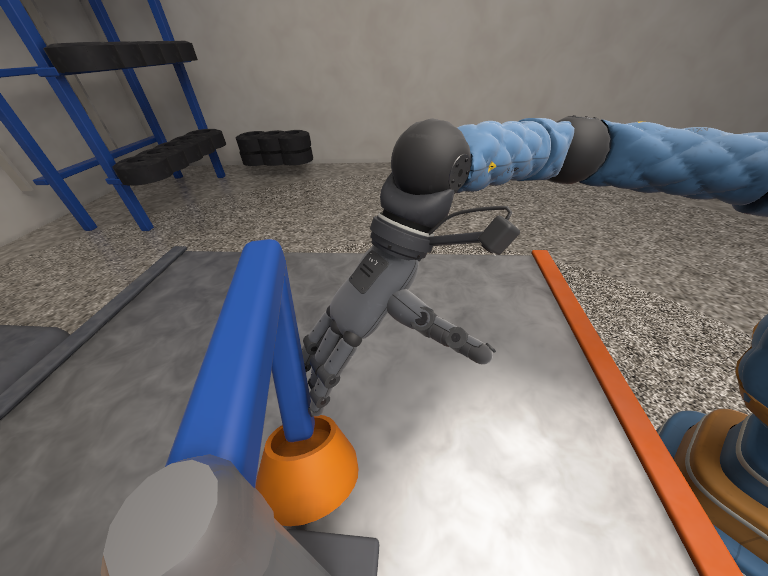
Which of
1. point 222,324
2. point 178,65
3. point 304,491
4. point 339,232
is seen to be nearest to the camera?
point 222,324

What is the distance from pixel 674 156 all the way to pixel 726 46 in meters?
4.73

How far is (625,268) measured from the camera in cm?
208.4

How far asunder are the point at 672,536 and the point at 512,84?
420.7 centimetres

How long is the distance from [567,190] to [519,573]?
3577 millimetres

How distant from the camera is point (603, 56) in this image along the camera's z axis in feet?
10.53

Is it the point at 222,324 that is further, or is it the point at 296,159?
the point at 296,159

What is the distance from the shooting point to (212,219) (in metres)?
2.97

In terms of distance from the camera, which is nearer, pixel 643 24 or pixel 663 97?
pixel 643 24

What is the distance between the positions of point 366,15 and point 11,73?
309.4 centimetres

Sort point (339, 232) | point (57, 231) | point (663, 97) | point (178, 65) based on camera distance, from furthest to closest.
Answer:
point (663, 97)
point (178, 65)
point (57, 231)
point (339, 232)

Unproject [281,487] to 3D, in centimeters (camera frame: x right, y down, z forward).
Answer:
(-9.8, 19.0, 28.6)

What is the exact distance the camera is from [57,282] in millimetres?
2252

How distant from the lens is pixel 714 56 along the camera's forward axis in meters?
3.13

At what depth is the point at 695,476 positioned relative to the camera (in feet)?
2.11

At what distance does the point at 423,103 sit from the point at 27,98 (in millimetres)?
3995

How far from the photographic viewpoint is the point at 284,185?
141.76 inches

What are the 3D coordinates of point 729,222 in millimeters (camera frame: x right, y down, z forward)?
(2876, -545, 2496)

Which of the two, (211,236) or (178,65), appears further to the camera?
(178,65)

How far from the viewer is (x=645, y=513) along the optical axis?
1.171 feet

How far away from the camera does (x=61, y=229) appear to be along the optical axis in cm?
294.3

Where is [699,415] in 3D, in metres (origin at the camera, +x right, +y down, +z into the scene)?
(0.857, 0.346, 0.815)

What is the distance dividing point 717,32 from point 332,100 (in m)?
4.05
